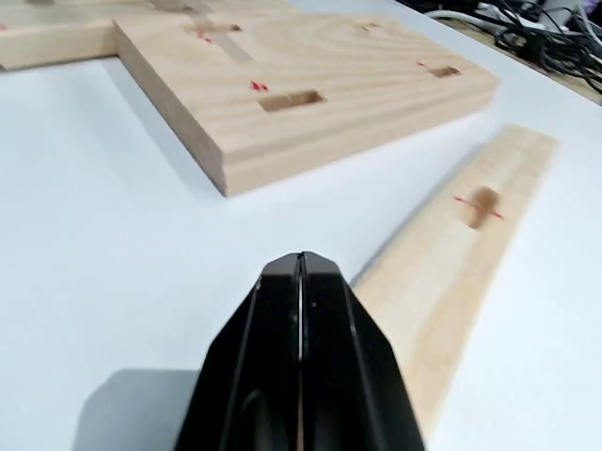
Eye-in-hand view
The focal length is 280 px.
the spot at pixel (85, 50) distance from viewpoint: 19 centimetres.
the spot at pixel (536, 163) z-depth: 19 centimetres.
depth to the spot at pixel (118, 143): 14 centimetres.
the spot at pixel (486, 93) observed depth: 24 centimetres.
